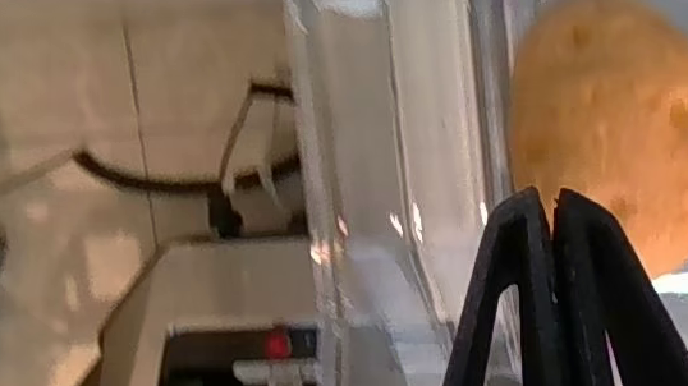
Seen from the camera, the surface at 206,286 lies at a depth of 110.5 centimetres.
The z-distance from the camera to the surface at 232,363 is 106.7 centimetres.
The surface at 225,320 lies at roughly 108.2 centimetres from the camera.
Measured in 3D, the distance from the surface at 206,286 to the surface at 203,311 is 3.1 centimetres.
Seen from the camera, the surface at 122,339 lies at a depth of 115.7 centimetres.
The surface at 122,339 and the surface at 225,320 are 16.8 centimetres apart.
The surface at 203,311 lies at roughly 110.0 centimetres from the camera.
